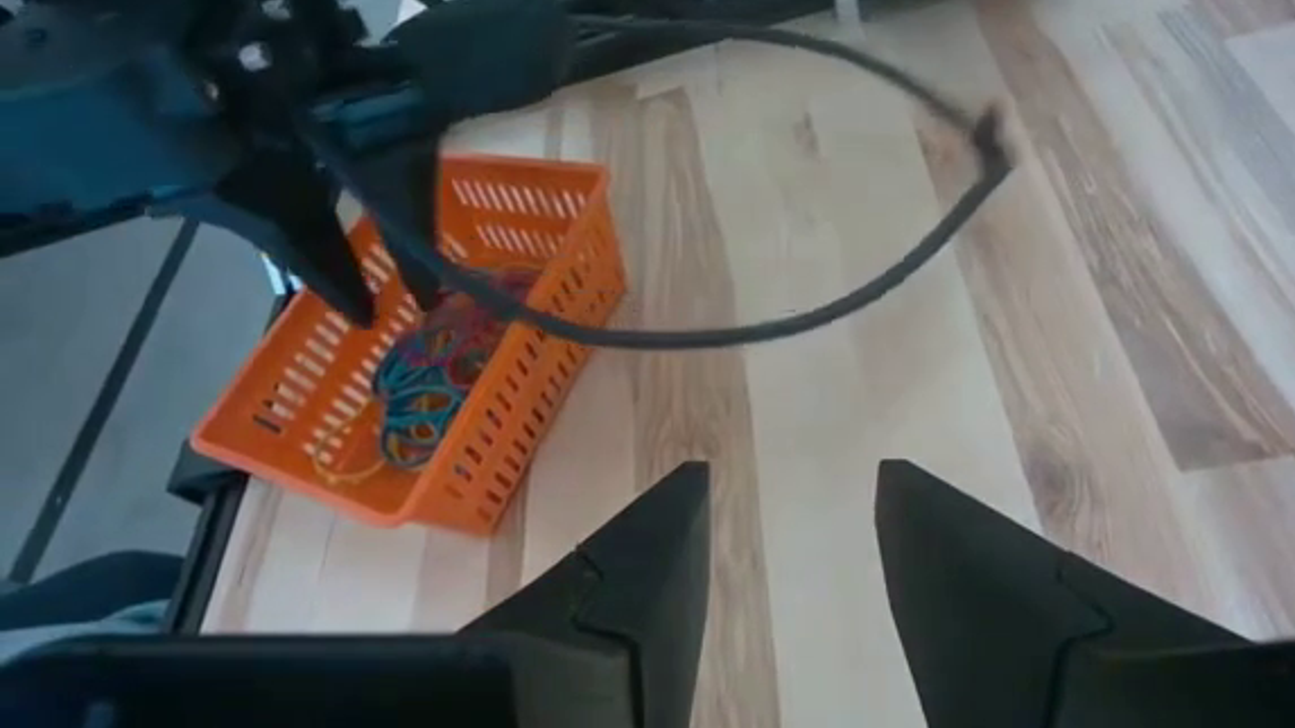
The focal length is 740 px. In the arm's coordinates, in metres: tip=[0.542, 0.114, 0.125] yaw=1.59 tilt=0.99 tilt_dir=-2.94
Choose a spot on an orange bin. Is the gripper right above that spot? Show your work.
Orange bin: at (288, 428)
Where the gripper would land: (878, 676)
Gap right in the image ≈ -0.220 m
Gap up in the image ≈ 0.096 m
Image right, in the arm's axes = (cos(yaw), sin(yaw)) = (cos(1.59), sin(1.59)) = (-0.019, 1.000)
Image up, in the arm's axes = (-sin(yaw), cos(yaw)) = (-1.000, -0.019)
Move = gap right * image right + gap up * image up = -0.220 * (-0.019, 1.000) + 0.096 * (-1.000, -0.019) = (-0.092, -0.222) m
New position = tip + move = (0.542, 0.114) + (-0.092, -0.222) = (0.450, -0.108) m
Distance to move = sqrt((-0.092)^2 + (-0.222)^2) = 0.240 m
Lined up (within 0.02 m)? 0.240 >= 0.02, so no
